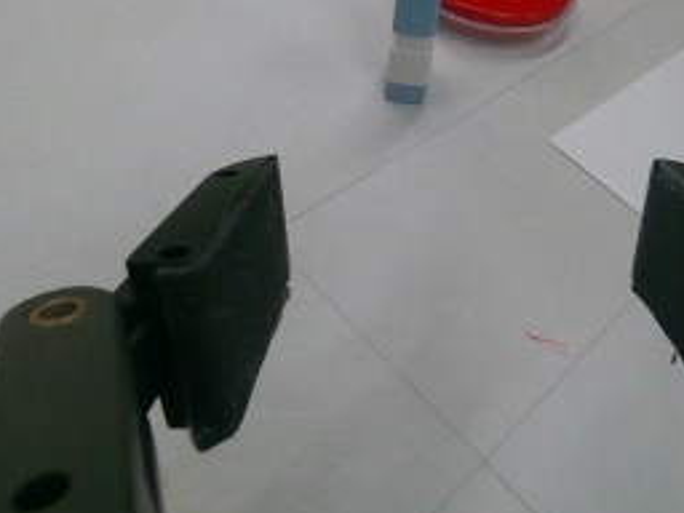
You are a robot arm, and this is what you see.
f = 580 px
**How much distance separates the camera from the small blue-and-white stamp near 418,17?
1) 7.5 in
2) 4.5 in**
1

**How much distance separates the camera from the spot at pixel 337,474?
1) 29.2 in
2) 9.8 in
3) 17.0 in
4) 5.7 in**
4

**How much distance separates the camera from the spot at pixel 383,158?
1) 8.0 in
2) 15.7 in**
1

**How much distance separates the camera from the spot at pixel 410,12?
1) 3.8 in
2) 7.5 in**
2

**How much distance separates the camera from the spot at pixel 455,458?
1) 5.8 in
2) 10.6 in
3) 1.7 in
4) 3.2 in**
1

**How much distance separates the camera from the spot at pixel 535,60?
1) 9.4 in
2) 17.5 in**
1

